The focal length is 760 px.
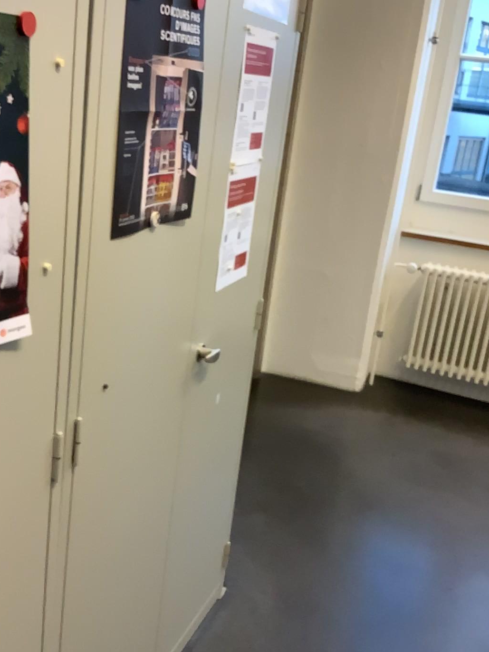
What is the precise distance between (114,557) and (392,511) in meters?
1.74

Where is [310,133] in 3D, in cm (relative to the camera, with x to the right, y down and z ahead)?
(34, -99, 394)

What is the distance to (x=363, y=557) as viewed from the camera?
2767 millimetres

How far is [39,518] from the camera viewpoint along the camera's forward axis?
1265mm

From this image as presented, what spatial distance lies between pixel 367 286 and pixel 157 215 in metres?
2.79

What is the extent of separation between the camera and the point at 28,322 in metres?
1.09

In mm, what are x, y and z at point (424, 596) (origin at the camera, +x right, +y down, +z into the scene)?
(598, 901, 2597)

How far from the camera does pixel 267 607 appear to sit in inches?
95.7

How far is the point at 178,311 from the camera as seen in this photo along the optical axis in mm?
1670

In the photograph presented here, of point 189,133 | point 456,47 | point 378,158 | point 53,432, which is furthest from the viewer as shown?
point 456,47

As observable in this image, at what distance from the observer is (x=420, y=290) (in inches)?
168

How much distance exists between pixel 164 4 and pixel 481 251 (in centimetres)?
337

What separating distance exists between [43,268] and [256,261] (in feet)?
3.30

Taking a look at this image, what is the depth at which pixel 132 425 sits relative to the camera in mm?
1559

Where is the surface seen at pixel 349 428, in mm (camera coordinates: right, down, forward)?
(519, 510, 3831)

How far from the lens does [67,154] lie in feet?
3.62

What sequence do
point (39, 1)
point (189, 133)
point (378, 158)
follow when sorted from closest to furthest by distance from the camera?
point (39, 1)
point (189, 133)
point (378, 158)

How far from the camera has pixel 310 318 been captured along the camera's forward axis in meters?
4.25

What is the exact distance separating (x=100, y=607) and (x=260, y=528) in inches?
51.5

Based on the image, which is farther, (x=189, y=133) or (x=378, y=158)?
(x=378, y=158)

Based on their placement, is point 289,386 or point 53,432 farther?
point 289,386

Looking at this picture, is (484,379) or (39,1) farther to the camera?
(484,379)

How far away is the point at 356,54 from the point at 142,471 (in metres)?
2.84
